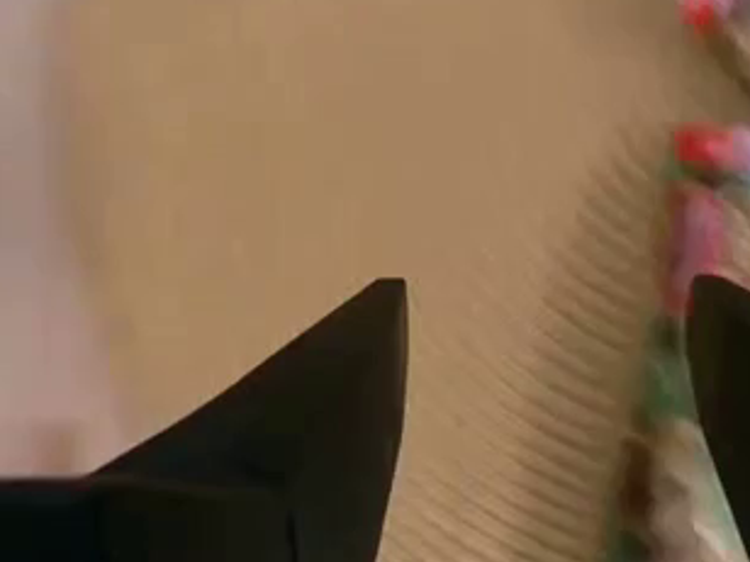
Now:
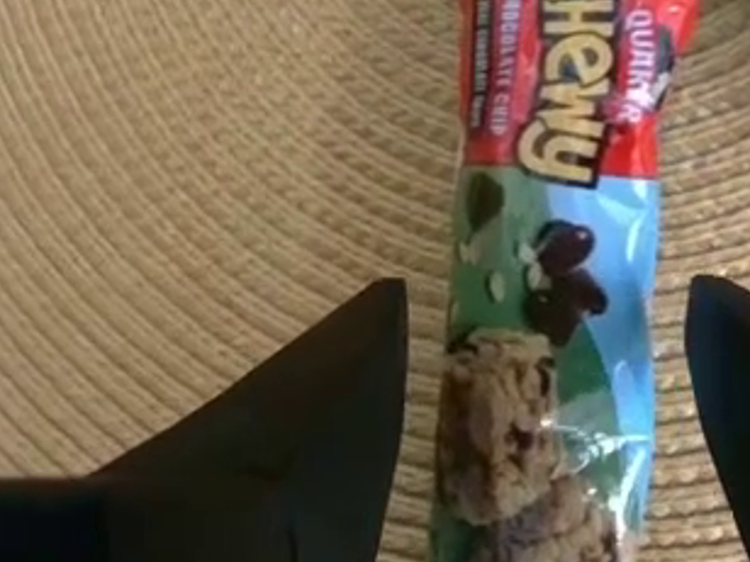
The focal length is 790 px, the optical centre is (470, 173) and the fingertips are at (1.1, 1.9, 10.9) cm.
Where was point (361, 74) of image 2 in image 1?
[582, 234]
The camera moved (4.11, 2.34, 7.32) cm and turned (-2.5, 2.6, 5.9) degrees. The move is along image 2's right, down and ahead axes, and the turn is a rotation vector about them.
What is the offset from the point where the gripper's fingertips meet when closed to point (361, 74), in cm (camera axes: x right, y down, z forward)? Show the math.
In image 1: (582, 234)
Lens distortion: small
Corrected for the turn = (582, 234) rotated by (2.5, -2.6, -5.9) degrees = (549, 189)
Shift in x = 549 - 361 = 188 px
Pixels from centre = 549 - 470 = 79 px
Depth = (focal length * move right - pixels from centre * move ahead) / shift = (790 * 4.11 - 79 * 7.32) / 188 = (3246.9 - 578.28) / 188 = 2668.62 / 188 = 14.2 cm
Right of the camera = (x - centre x) * depth / focal length = (361 - 470) * 14.2 / 790 = -2.0 cm
Down from the camera = (y - centre y) * depth / focal length = (74 - 173) * 14.2 / 790 = -1.8 cm
Offset = (right, down, depth) - fingertips = (-2.0, -1.8, 14.2) - (1.1, 1.9, 10.9) = (-3.1, -3.7, 3.3) cm
If I closed now, would that point be between the fingertips? no
